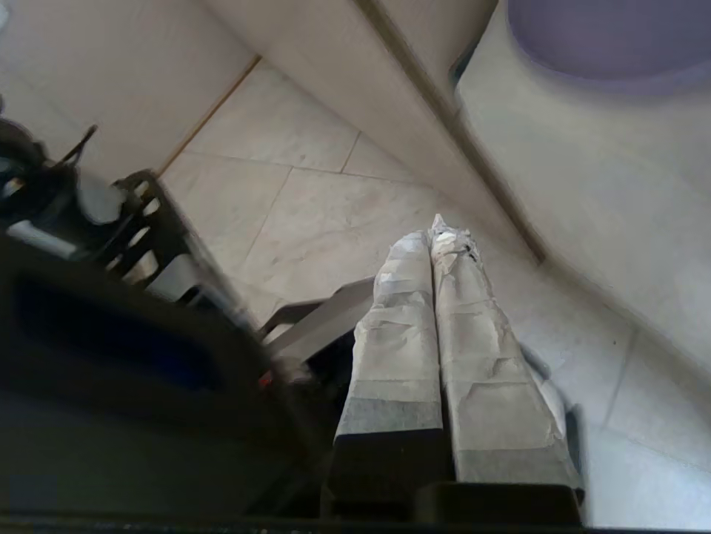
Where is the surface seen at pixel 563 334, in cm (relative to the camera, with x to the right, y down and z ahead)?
(32.1, 10.5, 71.2)

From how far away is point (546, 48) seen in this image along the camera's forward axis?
335 mm

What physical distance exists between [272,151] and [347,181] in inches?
13.97

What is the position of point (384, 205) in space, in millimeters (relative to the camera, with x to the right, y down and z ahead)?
(69, -142, 1102)

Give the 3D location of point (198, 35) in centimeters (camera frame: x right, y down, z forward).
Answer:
(-49.4, -73.7, 155.9)

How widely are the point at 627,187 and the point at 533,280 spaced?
502mm

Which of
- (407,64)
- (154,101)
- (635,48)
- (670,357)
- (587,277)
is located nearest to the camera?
(635,48)

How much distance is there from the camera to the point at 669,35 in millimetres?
286

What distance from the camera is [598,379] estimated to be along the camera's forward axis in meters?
0.658

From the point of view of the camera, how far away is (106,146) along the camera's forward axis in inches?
63.95

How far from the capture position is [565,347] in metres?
0.704

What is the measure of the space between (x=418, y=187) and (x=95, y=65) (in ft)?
3.607

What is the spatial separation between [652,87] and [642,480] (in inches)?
20.38

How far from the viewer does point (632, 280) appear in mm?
375

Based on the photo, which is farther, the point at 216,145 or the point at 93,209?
the point at 216,145

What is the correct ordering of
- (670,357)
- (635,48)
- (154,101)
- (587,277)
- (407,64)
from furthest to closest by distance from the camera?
(154,101) → (670,357) → (587,277) → (407,64) → (635,48)

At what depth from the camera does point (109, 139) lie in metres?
1.616

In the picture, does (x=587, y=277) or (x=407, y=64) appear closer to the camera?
(x=407, y=64)

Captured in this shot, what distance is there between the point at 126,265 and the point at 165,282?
0.101m

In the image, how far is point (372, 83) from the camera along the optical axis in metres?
0.501

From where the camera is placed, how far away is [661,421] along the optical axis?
1.936 feet

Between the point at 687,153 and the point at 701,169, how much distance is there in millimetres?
13
